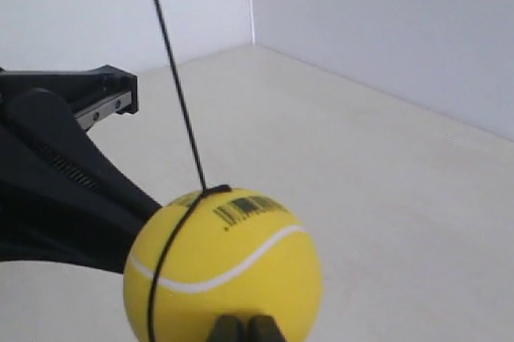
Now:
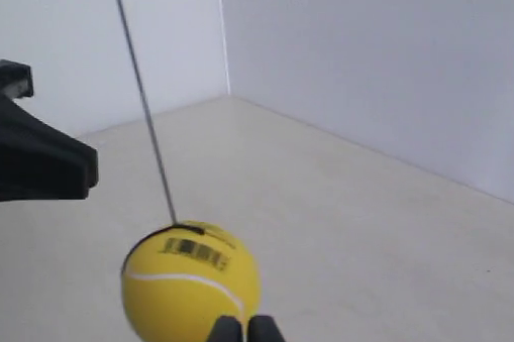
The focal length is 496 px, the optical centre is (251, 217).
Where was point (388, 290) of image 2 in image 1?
[417, 256]
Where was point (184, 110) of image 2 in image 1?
[204, 61]
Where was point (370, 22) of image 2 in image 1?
out of view
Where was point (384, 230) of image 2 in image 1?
[416, 190]
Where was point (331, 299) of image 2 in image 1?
[351, 265]
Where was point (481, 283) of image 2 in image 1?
out of view
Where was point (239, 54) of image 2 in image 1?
out of view
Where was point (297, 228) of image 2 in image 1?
[318, 187]
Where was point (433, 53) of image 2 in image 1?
out of view
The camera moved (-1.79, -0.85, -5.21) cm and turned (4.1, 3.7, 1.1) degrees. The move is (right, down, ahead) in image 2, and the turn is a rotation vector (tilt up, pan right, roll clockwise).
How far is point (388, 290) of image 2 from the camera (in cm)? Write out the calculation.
Same point in image 1: (417, 256)
Lens distortion: small
Corrected for the turn = (417, 256) rotated by (-4.1, -3.7, -1.1) degrees = (384, 288)
Disparity in x = 384 - 388 = -4 px, too small to triangulate
Depth ≈ 49.2 cm
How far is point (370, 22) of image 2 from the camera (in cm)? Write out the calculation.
Same point in image 1: out of view, so can't triangulate
Depth ≈ 68.2 cm
